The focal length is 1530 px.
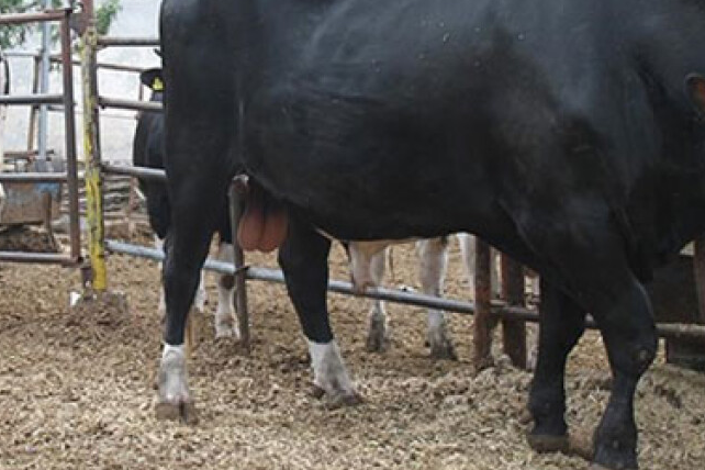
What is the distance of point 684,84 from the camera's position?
498 centimetres

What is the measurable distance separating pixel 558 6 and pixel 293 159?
1198 millimetres

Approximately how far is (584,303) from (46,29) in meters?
8.32

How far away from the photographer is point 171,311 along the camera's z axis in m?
6.30

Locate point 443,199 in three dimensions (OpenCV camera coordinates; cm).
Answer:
(32, -13, 551)

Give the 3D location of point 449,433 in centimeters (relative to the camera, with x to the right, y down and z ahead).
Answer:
(36, 74, 576)

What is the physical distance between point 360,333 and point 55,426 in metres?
2.70

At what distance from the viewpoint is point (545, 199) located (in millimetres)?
5136

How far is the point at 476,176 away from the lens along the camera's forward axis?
540 centimetres

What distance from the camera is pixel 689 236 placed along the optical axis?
17.4 feet

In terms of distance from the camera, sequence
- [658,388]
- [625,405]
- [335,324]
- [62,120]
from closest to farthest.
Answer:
[625,405]
[658,388]
[335,324]
[62,120]

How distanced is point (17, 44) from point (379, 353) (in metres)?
7.79

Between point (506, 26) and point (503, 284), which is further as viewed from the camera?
point (503, 284)

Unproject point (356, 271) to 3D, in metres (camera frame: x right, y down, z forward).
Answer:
(0.02, 0.18, 7.50)

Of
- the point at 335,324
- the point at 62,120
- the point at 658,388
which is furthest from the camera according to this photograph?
the point at 62,120

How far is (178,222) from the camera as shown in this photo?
20.5ft

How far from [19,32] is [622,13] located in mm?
9895

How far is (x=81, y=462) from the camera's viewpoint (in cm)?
529

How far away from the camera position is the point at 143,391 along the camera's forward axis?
6.48m

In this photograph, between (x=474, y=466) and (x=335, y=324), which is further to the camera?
(x=335, y=324)

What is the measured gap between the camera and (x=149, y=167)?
335 inches

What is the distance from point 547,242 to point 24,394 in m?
2.45
